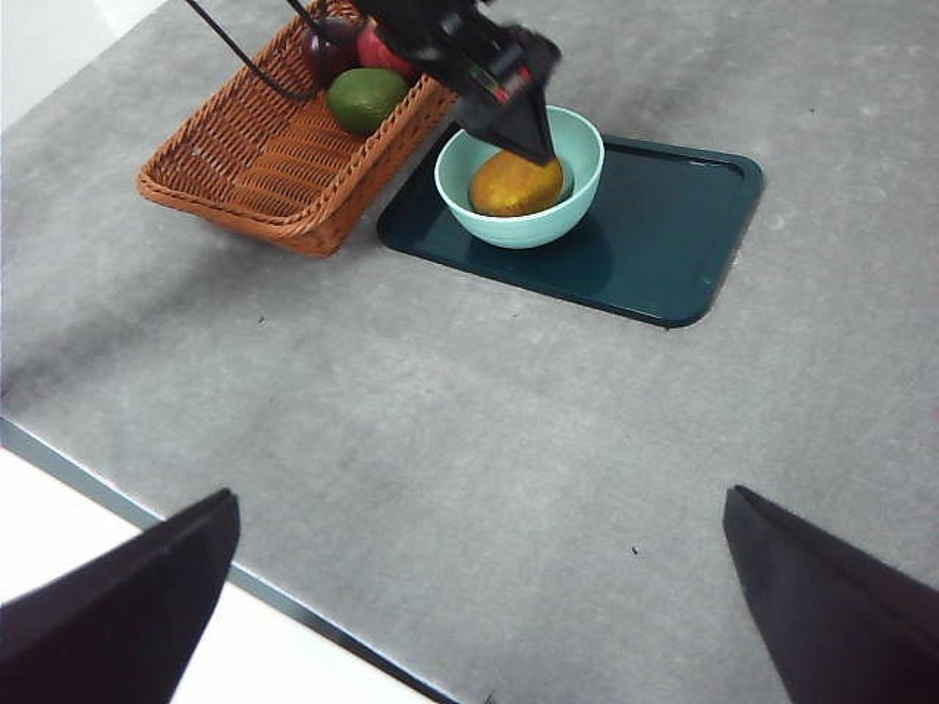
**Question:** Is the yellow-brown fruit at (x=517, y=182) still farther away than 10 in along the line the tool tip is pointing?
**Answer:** yes

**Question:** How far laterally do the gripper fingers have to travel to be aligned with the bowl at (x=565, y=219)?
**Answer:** right: 2.2 in

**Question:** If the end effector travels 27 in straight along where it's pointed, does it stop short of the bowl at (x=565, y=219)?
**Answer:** no

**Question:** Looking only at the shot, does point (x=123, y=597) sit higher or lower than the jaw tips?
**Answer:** lower

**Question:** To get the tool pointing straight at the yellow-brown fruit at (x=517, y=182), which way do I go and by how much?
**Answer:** right: 1.0 in; up: 0.6 in

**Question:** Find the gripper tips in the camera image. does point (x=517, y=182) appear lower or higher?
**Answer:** higher

